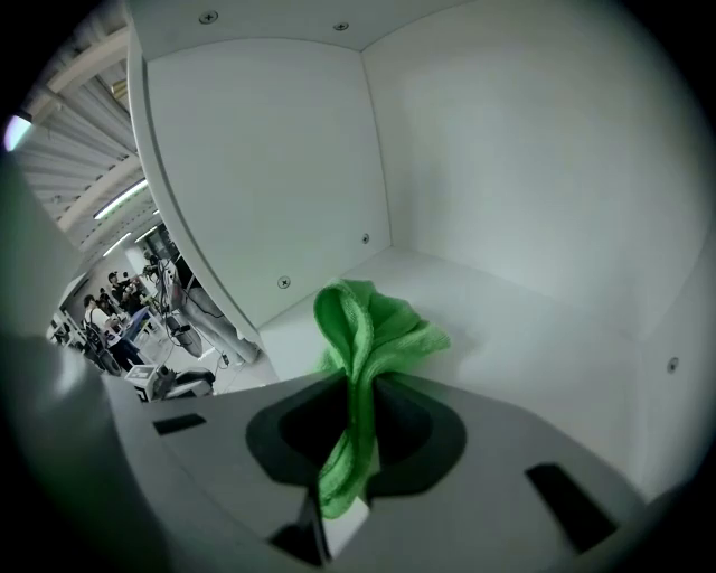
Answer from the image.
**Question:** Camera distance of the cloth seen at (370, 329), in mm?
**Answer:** Looks like 104 millimeters.

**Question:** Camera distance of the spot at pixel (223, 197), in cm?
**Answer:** That's 11.6 centimeters.

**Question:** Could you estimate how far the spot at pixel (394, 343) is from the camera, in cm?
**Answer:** That's 10.3 centimeters.

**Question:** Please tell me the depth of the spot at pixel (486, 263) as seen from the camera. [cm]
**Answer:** Roughly 17.8 centimeters from the viewpoint.

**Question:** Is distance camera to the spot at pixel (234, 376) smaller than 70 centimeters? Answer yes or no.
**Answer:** no

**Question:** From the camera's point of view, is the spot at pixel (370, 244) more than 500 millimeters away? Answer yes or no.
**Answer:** no

